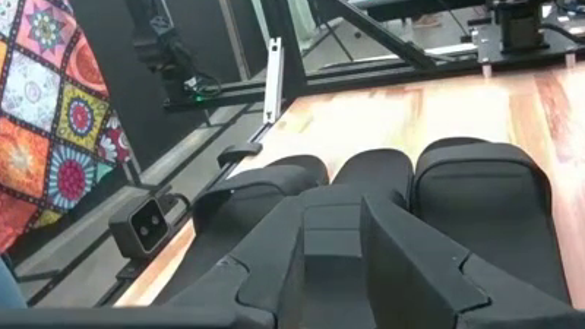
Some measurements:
1. Tell me which way, left or right, the TCP should go for the black slide seen at [480, 199].
Easy: right.
2. Estimate depth: the black slide seen at [480, 199].
It's 357 mm away.
